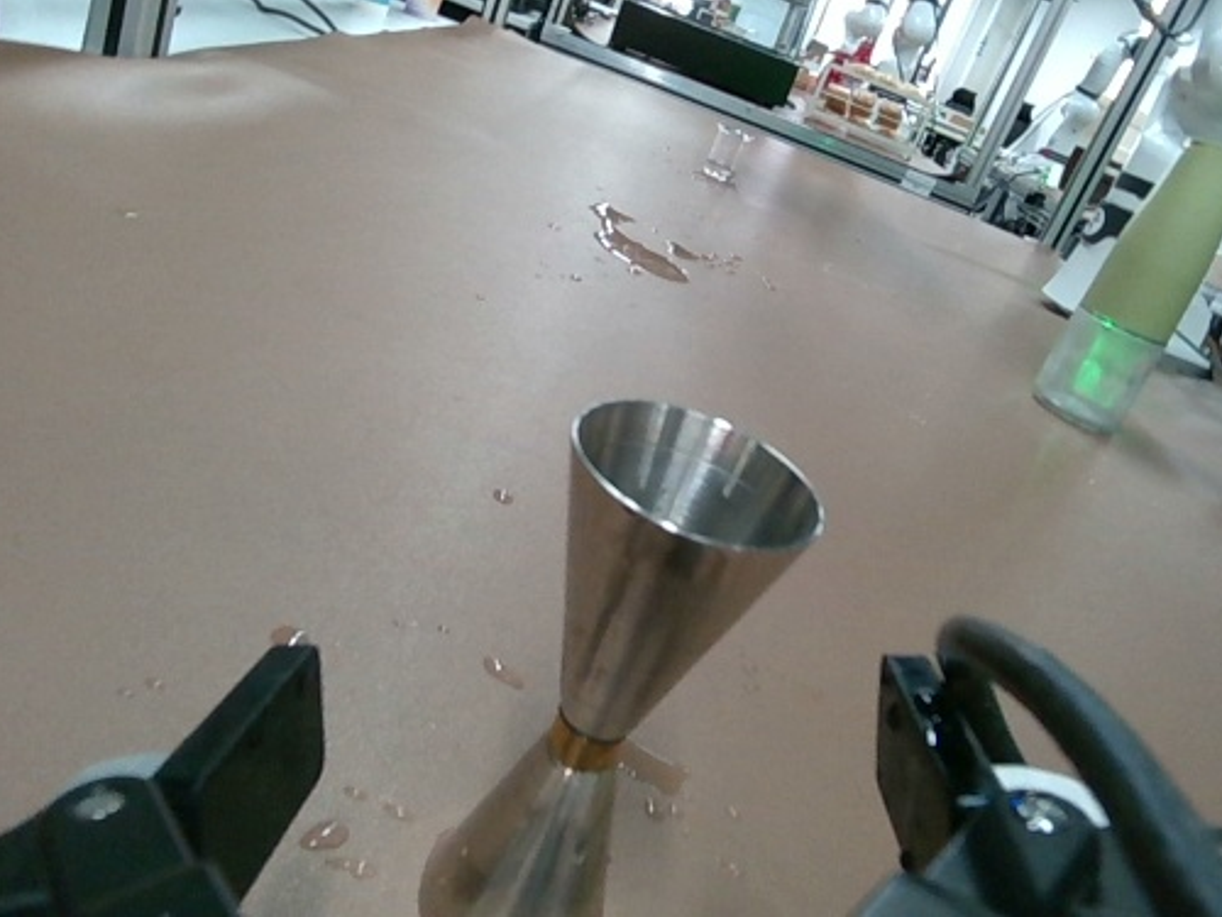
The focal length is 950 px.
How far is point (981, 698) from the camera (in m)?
0.13
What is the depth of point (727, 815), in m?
0.26
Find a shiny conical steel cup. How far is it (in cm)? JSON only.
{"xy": [661, 597], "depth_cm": 15.6}
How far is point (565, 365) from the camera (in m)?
0.49
